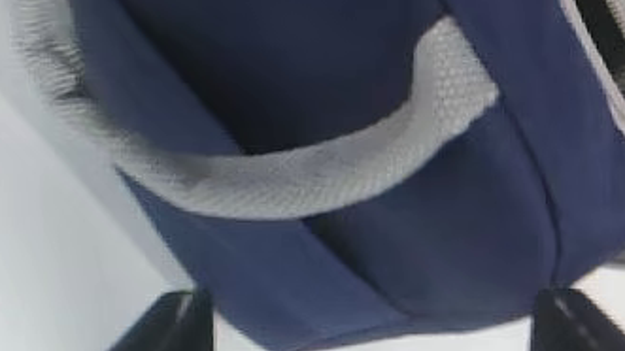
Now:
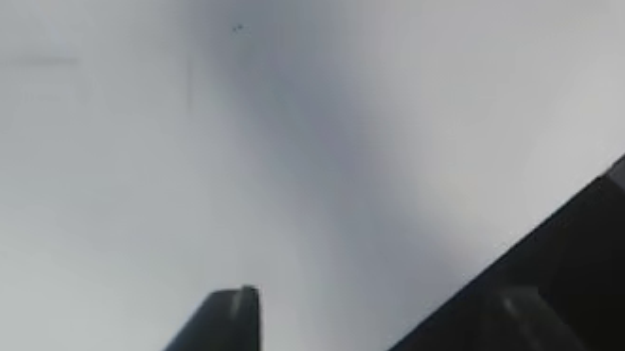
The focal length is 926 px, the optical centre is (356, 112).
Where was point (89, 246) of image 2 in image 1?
out of view
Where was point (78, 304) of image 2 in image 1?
out of view
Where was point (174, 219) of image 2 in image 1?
out of view
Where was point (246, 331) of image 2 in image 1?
on the gripper
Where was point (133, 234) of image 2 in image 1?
out of view
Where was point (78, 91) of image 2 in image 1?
out of view
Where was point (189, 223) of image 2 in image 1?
out of view
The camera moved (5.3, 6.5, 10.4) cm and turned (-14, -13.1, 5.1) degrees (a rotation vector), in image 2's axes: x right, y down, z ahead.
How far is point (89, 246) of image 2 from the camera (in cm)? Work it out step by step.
In image 1: out of view, so can't triangulate
Estimated depth ≈ 26.8 cm
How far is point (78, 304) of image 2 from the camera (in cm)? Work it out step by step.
In image 1: out of view, so can't triangulate
Estimated depth ≈ 26.7 cm
